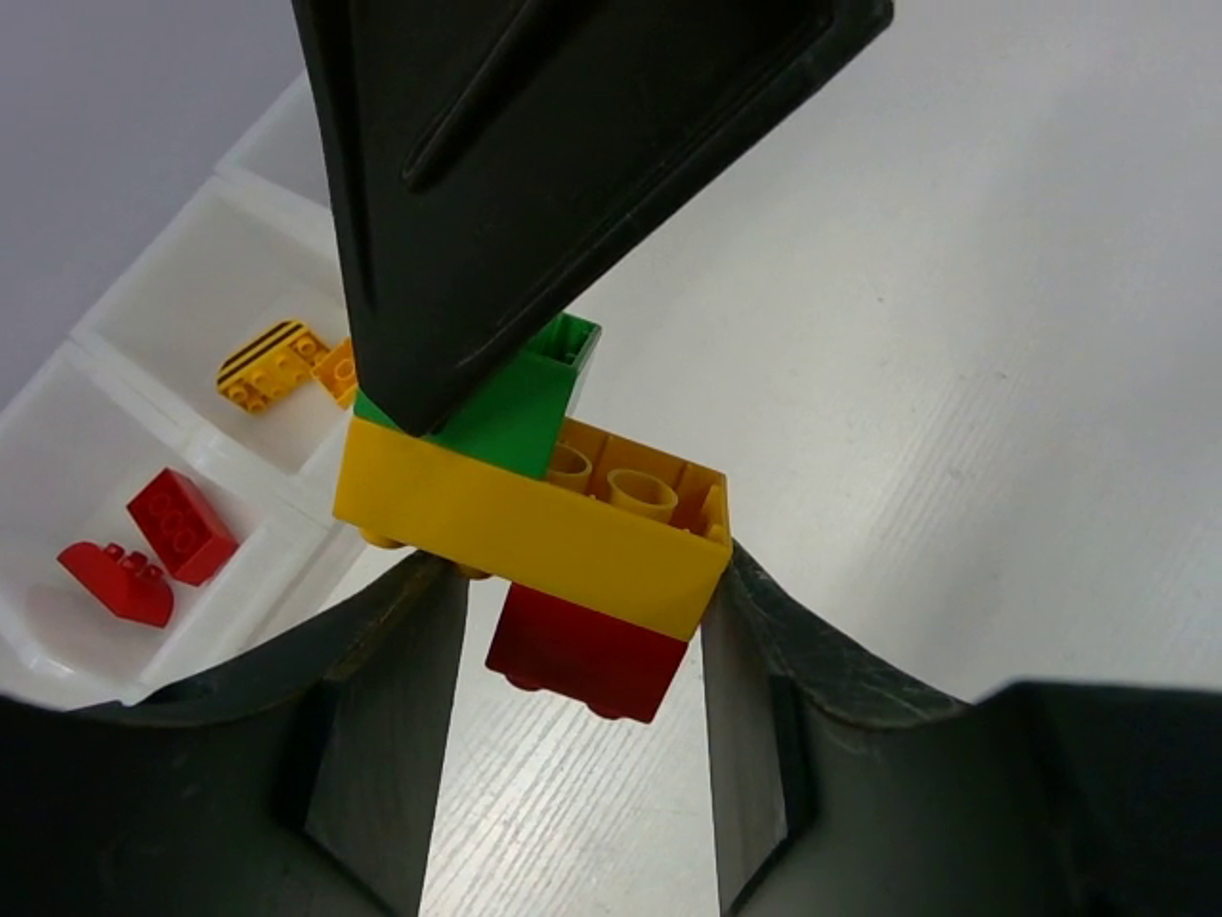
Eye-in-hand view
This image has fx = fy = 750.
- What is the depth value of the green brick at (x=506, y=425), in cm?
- The depth of the green brick at (x=506, y=425) is 11.2 cm.
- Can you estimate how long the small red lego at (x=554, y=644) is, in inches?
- The span of the small red lego at (x=554, y=644) along its longest direction is 1.2 in.
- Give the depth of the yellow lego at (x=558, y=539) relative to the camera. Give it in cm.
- The z-distance from the camera to the yellow lego at (x=558, y=539) is 11.7 cm.
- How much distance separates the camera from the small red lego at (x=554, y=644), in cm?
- The range from the camera to the small red lego at (x=554, y=644) is 12.8 cm.
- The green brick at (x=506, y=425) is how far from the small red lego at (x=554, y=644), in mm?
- The Euclidean distance from the small red lego at (x=554, y=644) to the green brick at (x=506, y=425) measures 40 mm.
